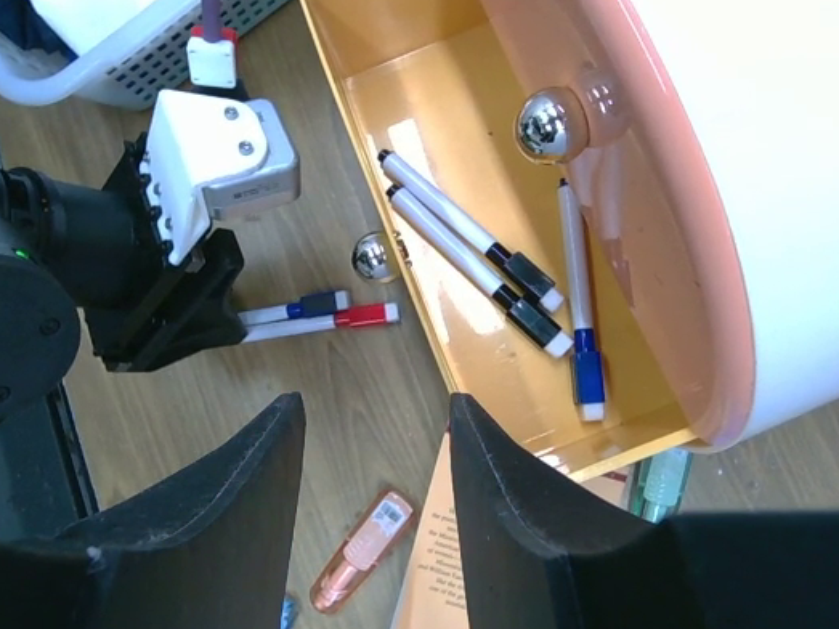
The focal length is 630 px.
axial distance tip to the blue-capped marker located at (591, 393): 71 mm
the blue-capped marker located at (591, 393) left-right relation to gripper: Right
